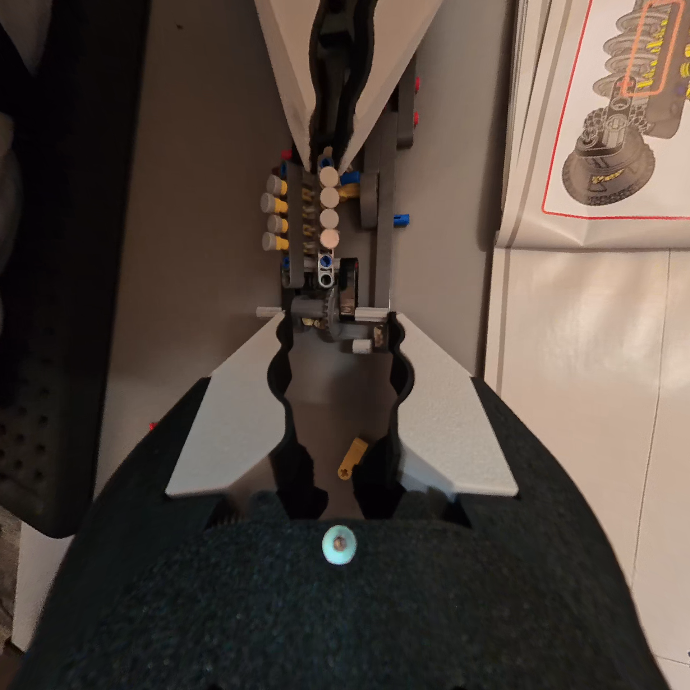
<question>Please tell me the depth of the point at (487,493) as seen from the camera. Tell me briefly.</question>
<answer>Estimated at 61 mm.</answer>
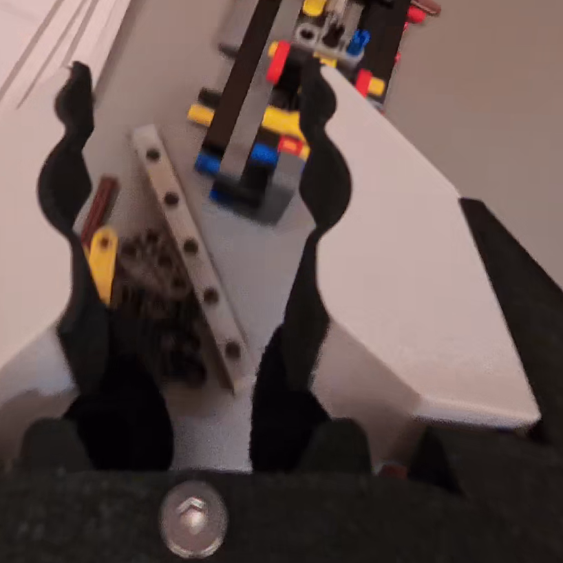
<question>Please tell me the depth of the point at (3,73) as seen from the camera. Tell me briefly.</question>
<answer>Estimated at 158 mm.</answer>
